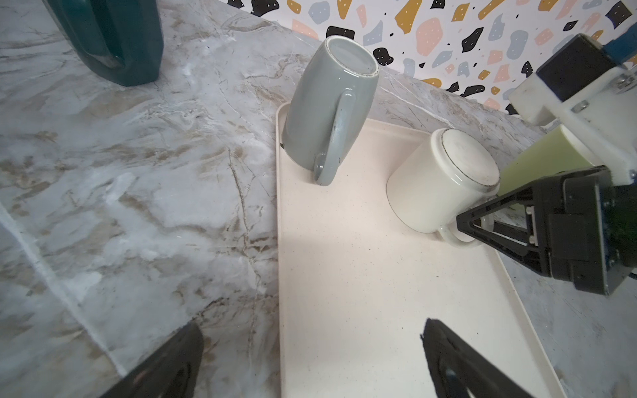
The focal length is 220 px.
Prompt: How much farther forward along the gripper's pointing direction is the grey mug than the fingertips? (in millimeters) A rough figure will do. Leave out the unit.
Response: 148

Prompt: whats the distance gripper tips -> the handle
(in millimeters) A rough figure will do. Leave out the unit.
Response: 220

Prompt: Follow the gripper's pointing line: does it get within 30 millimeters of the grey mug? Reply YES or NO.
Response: NO.

